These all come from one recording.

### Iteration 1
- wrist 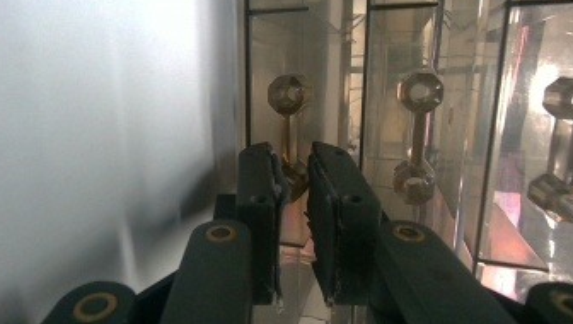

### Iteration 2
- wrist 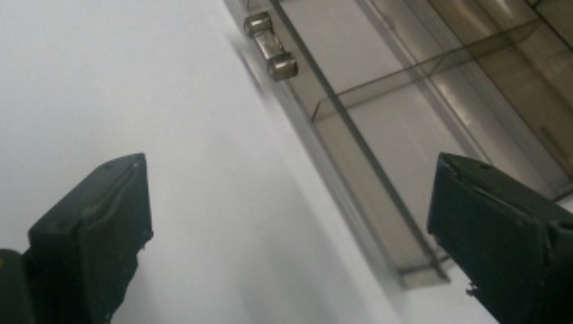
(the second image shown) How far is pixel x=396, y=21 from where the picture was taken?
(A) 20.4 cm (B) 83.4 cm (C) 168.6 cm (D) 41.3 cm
A
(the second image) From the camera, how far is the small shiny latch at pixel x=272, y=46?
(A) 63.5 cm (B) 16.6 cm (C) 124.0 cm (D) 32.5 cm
B
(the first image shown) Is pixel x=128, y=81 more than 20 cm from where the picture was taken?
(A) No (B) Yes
A
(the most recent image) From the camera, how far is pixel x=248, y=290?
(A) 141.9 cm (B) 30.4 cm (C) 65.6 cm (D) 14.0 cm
D
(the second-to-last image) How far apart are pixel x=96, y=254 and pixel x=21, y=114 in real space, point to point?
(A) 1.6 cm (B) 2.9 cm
B
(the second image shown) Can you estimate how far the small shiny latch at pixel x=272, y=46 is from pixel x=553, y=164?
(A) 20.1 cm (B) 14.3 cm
B
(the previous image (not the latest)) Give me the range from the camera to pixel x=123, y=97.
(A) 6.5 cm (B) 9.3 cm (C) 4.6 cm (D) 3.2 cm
A
